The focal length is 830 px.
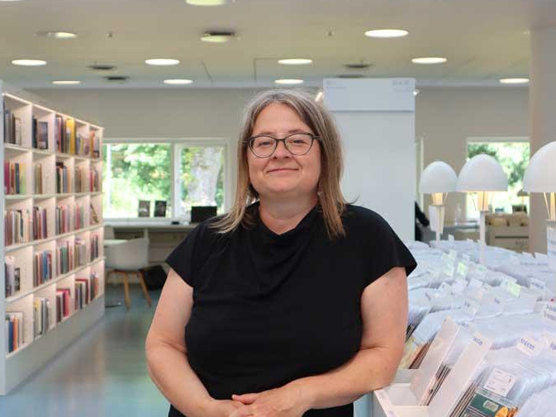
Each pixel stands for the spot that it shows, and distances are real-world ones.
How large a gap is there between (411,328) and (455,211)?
1156cm

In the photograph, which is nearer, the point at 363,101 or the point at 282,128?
the point at 282,128

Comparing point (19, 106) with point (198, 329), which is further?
point (19, 106)

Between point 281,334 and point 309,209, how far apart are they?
1.17ft

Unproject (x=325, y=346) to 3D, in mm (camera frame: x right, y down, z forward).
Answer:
(115, 336, 2021)

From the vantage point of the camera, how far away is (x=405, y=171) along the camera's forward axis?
595 cm

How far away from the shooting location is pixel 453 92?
1485cm

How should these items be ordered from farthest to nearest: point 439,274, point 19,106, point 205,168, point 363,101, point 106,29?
point 205,168, point 106,29, point 19,106, point 363,101, point 439,274

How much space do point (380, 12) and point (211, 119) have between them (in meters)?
7.03

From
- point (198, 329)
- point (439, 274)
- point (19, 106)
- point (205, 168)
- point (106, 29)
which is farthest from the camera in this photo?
point (205, 168)

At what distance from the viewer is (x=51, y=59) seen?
1120 cm

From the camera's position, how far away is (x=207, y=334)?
206cm

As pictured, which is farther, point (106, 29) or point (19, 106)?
point (106, 29)

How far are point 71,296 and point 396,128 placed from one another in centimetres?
435

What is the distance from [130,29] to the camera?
8.86m

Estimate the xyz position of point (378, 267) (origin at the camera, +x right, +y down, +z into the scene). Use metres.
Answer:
(0.26, 0.15, 2.10)

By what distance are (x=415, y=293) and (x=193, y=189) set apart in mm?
11675

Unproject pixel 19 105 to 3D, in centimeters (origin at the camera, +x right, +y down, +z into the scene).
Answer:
(-224, -89, 731)

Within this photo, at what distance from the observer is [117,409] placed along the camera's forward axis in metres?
6.14

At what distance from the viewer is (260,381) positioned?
6.65 feet

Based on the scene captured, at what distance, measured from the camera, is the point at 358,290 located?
208 centimetres

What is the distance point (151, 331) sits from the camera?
7.30 ft

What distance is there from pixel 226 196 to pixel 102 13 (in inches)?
278
